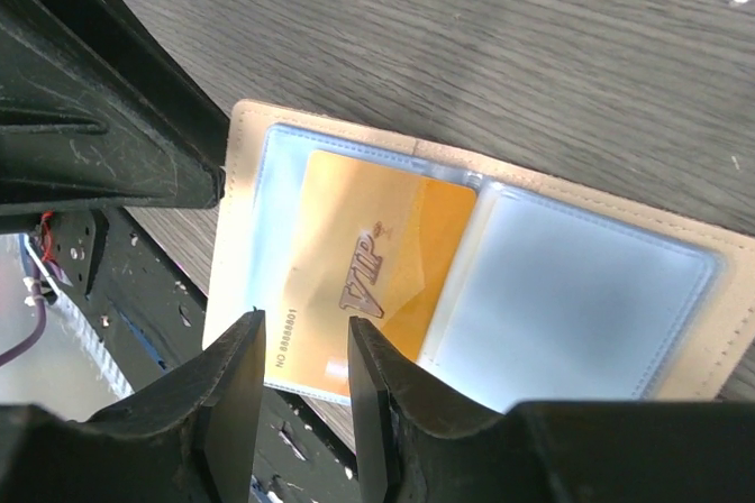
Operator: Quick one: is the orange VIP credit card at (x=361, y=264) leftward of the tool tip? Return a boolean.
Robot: False
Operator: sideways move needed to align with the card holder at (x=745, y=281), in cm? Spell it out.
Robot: Right by ten centimetres.
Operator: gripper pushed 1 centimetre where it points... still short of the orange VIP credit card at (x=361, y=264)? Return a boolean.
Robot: True
